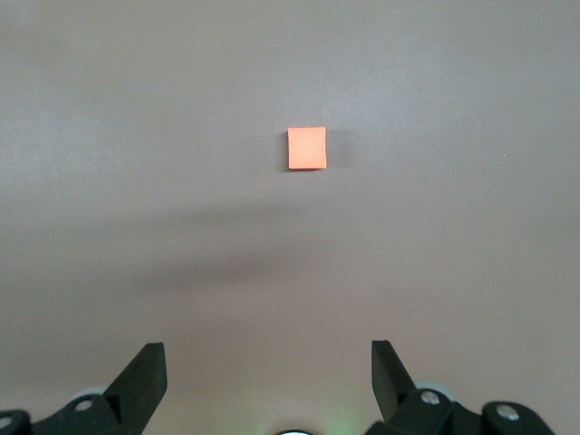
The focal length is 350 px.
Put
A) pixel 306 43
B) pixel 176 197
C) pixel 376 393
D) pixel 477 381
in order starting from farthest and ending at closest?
pixel 477 381
pixel 176 197
pixel 306 43
pixel 376 393

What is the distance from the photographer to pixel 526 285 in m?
0.63

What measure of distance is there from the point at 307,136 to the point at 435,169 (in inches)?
9.01

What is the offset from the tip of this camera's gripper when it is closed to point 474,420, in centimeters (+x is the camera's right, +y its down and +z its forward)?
(6.4, -0.1, -6.3)

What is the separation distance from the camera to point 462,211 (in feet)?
2.01

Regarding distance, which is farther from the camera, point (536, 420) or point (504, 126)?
point (504, 126)

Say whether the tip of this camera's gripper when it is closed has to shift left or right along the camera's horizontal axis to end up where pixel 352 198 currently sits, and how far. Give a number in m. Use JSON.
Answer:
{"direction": "right", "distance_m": 0.117}

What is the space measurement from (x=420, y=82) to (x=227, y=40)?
323 millimetres

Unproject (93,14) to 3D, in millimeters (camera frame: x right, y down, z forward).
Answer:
(-324, -333, 566)

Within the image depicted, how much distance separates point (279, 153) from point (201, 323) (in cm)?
35.1

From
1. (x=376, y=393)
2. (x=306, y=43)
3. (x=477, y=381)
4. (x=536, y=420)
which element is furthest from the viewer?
(x=477, y=381)

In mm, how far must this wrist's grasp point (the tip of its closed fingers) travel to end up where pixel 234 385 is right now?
596

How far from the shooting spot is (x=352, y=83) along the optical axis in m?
0.58

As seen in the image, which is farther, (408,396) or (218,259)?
(218,259)

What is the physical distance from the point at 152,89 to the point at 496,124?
1.900 feet

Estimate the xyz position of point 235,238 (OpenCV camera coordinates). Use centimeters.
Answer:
(-10.3, 3.6, 63.1)

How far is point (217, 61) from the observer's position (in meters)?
0.58

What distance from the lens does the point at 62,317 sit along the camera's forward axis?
0.67m

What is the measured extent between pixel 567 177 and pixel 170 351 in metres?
0.78

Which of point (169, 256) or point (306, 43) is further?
point (169, 256)

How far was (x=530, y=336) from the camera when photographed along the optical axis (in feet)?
2.14

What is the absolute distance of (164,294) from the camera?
0.65 metres

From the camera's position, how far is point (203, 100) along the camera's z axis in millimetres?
588

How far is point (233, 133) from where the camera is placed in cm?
59.8

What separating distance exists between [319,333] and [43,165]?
58.2cm

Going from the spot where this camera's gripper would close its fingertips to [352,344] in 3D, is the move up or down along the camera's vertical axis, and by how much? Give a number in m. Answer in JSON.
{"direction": "down", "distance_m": 0.179}

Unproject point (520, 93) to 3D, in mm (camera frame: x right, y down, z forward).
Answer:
(376, -206, 571)
